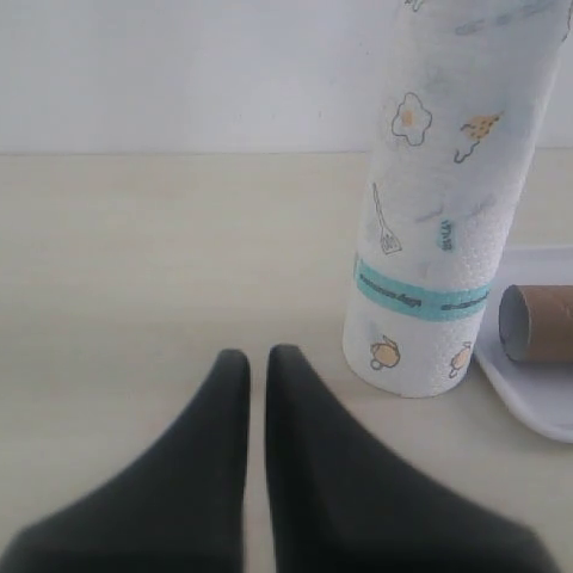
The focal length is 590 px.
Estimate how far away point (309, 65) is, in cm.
63.1
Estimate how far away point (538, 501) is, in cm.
30.4
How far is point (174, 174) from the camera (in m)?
0.63
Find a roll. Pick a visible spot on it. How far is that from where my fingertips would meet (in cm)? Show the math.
Where the fingertips would meet: pixel (266, 416), depth ≈ 12.0 cm
Roll: pixel (451, 203), depth ≈ 29.5 cm
Ahead = object depth - fingertip depth = 29.5 - 12.0 = 17.5 cm
Right of the fingertips ≈ 9.5 cm
Down from the fingertips ≈ -6.0 cm
Distance = √(ahead² + right² + down²) = √(17.5² + 9.5² + (-6.0)²) = 20.8 cm
